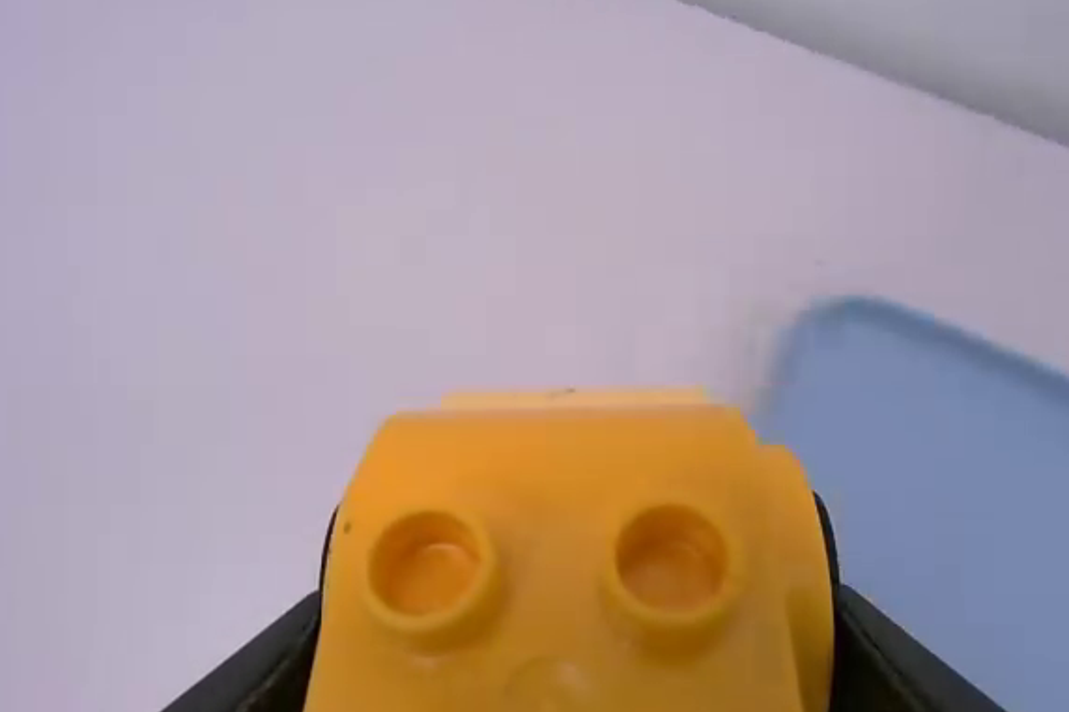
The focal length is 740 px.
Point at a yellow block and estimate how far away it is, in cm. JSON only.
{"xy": [578, 597], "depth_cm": 6.8}
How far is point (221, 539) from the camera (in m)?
0.223
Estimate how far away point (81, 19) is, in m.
0.319
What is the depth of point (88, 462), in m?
0.229
